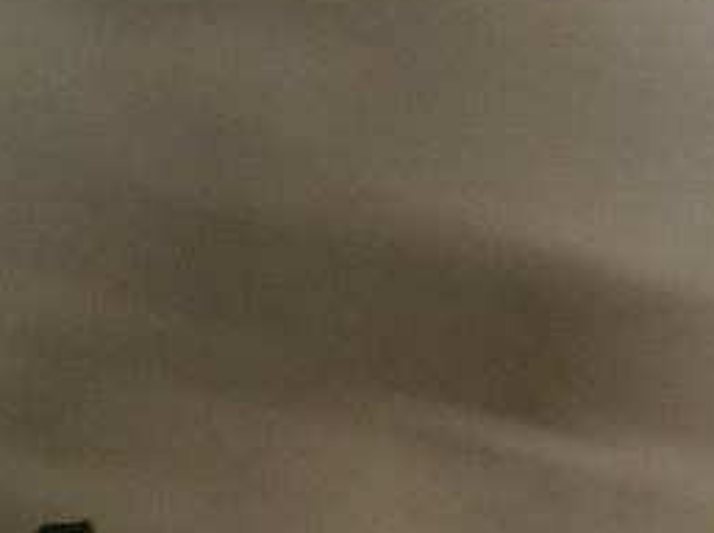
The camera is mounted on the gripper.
What is the distance between the camera and the surface at (131,495)? Answer in a sentence. The estimated depth of the surface at (131,495) from the camera is 0.229 m.
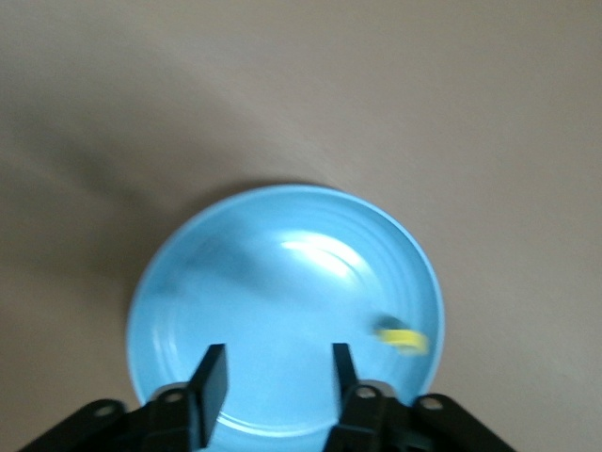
What is the distance between the camera and the surface at (53,395)? Answer in a sentence. The estimated depth of the surface at (53,395) from the camera is 0.229 m.
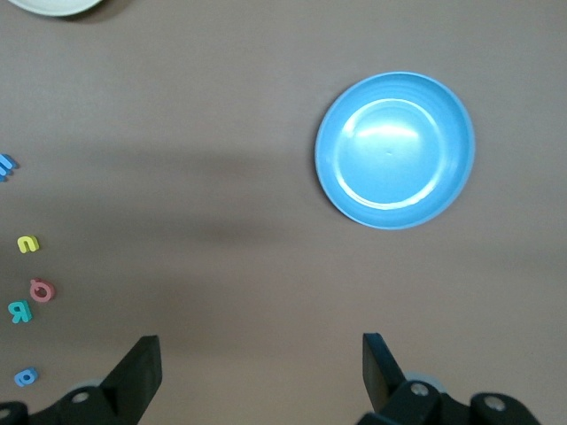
What is the distance between the camera and the surface at (89,351)? Answer in a sentence. The estimated depth of the surface at (89,351) from the camera is 0.533 m.
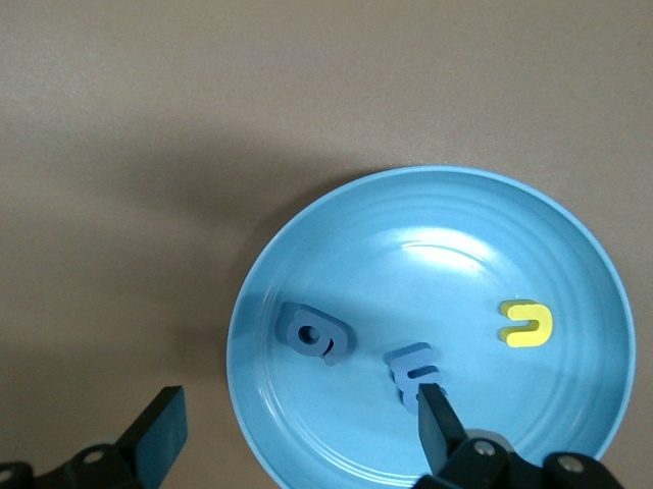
What is the distance between the camera and the surface at (634,78)? Answer in a sentence. The estimated depth of the surface at (634,78) from the camera is 0.192 m.
